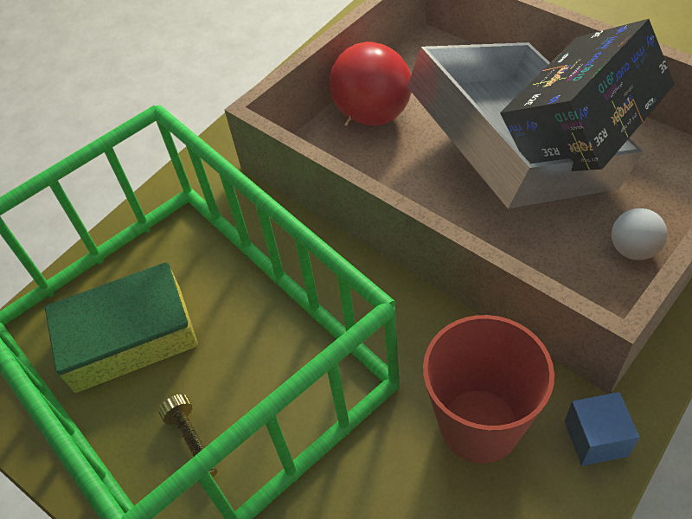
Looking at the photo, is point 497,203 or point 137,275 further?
point 497,203

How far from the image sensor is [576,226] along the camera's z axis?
63.7 cm

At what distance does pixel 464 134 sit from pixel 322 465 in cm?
29.8

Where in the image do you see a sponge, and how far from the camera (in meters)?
[118, 327], 0.572 meters

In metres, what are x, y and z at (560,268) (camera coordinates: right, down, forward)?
(0.181, 0.008, 0.611)

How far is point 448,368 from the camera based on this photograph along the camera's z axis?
51.6 centimetres

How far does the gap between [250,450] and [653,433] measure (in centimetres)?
29.4

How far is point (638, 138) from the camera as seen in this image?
69.3 cm

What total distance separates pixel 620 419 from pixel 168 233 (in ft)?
1.37

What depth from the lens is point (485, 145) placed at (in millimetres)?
599

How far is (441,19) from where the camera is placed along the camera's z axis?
809 mm

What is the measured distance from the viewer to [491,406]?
541 mm

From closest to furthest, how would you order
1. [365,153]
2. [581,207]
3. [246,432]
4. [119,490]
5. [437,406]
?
[246,432] < [437,406] < [119,490] < [581,207] < [365,153]

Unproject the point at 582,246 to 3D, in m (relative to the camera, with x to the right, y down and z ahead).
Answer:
(0.203, -0.012, 0.623)

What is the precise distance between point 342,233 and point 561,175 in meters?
0.20

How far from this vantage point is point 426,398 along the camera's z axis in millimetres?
554

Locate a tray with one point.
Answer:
[483, 139]

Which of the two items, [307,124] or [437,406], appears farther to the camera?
[307,124]

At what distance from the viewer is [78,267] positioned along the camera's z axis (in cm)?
64.4
